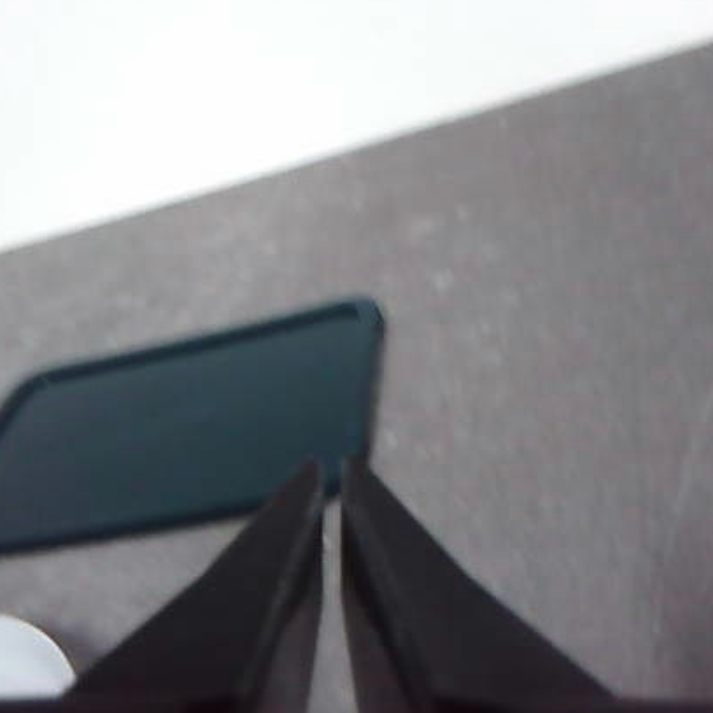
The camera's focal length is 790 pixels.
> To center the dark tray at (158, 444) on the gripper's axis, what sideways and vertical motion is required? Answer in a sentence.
Move the gripper 94 millimeters to the left and 165 millimeters down.
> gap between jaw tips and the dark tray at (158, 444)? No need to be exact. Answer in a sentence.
The dark tray at (158, 444) is located 335 millimeters from the end effector's fingertips.
